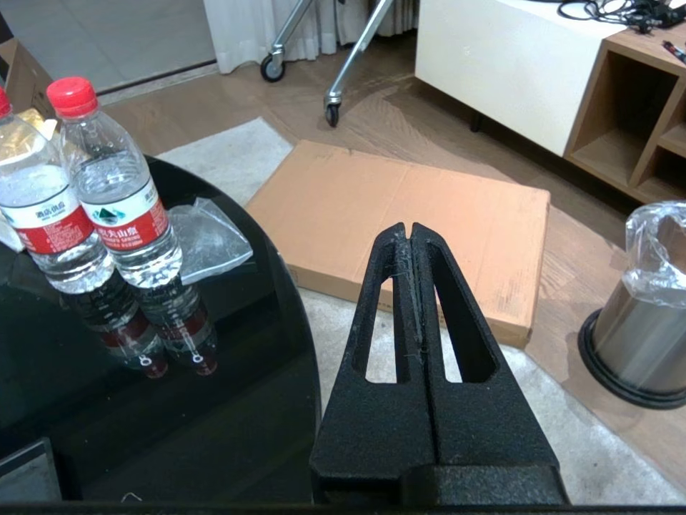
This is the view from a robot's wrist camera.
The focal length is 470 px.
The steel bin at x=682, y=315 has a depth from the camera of 691 mm.
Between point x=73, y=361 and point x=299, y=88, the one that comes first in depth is point x=73, y=361.
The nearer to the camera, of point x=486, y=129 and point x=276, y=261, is point x=276, y=261.
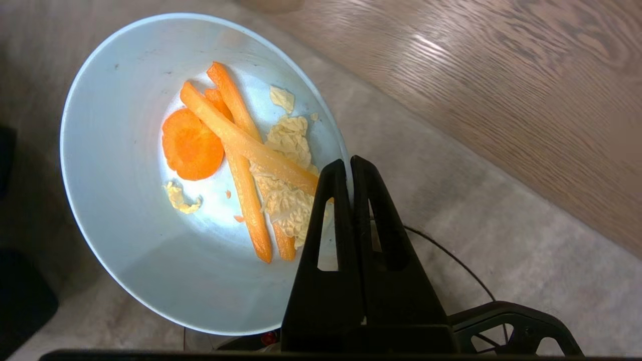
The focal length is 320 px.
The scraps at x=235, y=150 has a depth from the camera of 144 mm.
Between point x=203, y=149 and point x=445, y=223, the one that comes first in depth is point x=203, y=149.
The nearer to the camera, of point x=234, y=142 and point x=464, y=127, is point x=234, y=142.
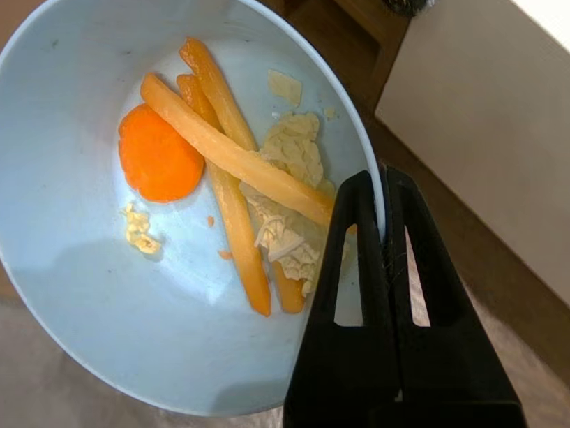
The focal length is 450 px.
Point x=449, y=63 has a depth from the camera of 416 mm.
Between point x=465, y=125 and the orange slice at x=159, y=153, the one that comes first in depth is the orange slice at x=159, y=153.
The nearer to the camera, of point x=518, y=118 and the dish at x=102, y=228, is the dish at x=102, y=228.
